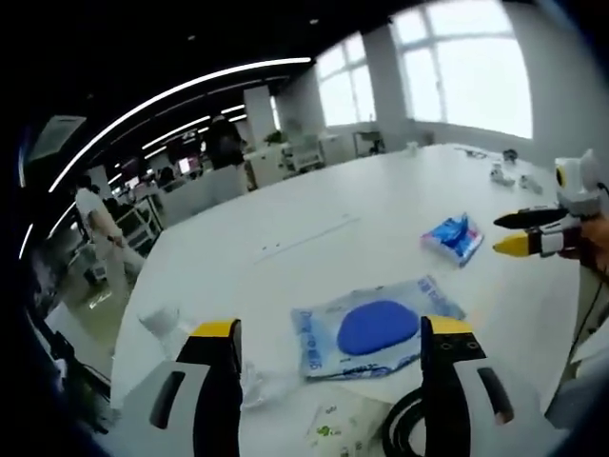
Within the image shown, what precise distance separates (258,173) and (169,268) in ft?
8.77

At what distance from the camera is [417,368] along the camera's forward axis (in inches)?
7.25

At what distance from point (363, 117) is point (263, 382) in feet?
12.08

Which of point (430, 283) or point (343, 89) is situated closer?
point (430, 283)

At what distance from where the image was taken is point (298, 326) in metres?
0.25

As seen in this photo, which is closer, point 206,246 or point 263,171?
point 206,246

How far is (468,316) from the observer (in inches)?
8.68

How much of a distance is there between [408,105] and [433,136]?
0.56 meters

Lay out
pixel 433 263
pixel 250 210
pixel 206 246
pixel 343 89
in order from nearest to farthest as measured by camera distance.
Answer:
pixel 433 263
pixel 206 246
pixel 250 210
pixel 343 89

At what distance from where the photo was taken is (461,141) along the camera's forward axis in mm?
1770

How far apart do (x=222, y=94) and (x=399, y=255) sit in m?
5.76

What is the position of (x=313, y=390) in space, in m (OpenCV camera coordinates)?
(-0.014, 0.183, 0.186)

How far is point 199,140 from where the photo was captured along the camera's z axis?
246.0 centimetres

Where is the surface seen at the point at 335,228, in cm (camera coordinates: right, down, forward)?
(2.4, -1.5, 49.4)

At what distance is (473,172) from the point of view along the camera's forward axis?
2.379ft

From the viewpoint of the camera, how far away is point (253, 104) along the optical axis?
14.330 ft

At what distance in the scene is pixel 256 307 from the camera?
316 millimetres
